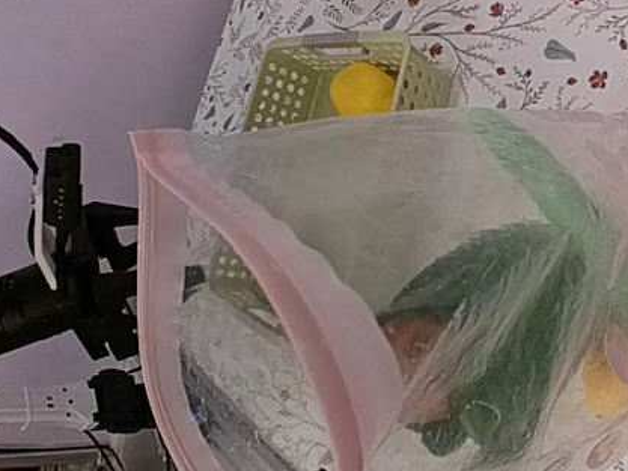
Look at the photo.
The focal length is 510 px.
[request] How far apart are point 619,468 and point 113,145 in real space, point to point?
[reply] 79.9cm
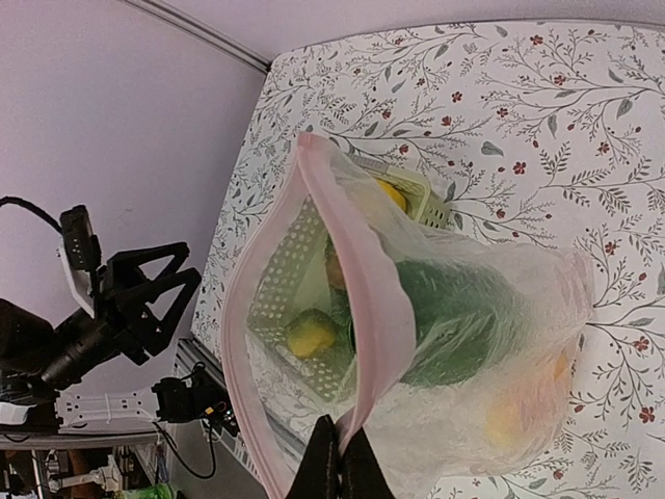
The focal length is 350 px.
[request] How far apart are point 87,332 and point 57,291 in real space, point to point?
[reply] 47.4cm
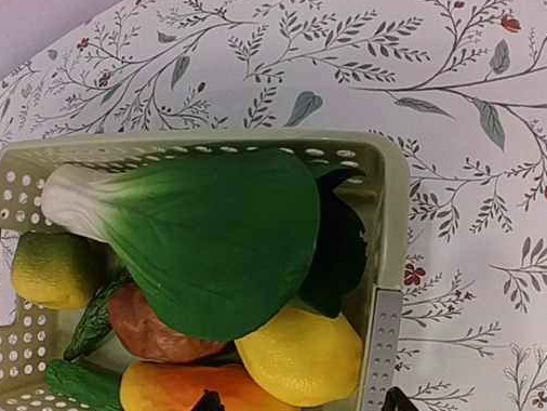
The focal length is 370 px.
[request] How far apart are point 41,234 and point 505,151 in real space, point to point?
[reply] 32.5cm
